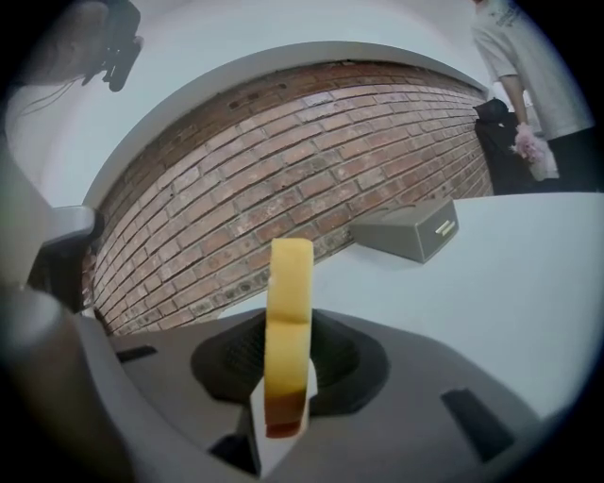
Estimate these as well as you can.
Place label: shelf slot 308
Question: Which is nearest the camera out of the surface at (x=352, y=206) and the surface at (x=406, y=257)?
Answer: The surface at (x=406, y=257), it seems.

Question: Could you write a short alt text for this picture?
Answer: Fisheye view from a gripper with a yellow object in front, a grey box on a white surface and a brick wall behind.

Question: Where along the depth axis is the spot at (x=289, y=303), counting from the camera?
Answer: 9.1 cm, roughly.

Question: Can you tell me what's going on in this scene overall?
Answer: A wide, rounded camera view looks past a gripper toward a white surface and a red-brown brick wall. A yellow item stands out in the middle, with a grey boxy object beyond it. A person in a pale T-shirt is partly visible at the upper right.

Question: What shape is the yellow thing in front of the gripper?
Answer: It looks like a narrow, upright strip with a flat top.

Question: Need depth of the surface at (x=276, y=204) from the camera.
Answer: The camera is 40.7 cm from the surface at (x=276, y=204).

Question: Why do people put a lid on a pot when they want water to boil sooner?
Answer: The lid traps heat and steam, so the water warms up faster.

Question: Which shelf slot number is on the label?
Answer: The label says shelf slot 308.

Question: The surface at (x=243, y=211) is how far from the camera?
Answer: The depth is 40.2 cm.

